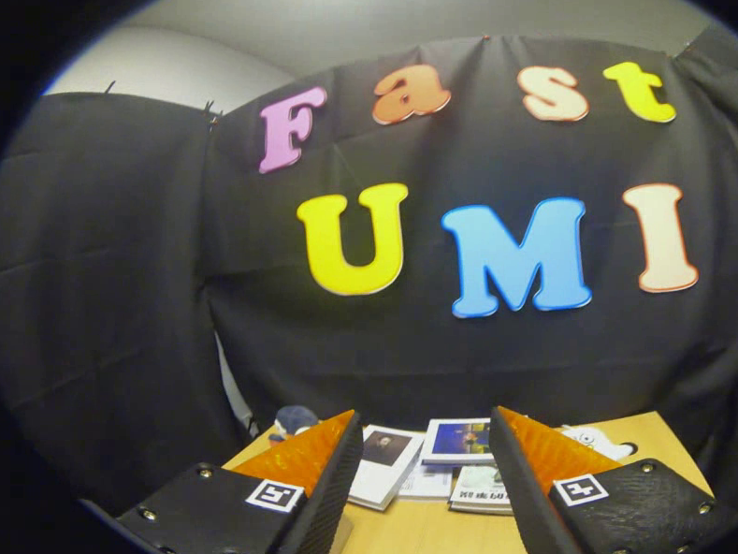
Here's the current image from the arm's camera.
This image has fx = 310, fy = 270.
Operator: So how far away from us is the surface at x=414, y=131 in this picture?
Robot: 80.1 centimetres.
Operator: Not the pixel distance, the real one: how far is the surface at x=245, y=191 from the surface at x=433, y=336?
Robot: 93.1 centimetres.
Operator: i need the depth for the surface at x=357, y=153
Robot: 88.4 centimetres.
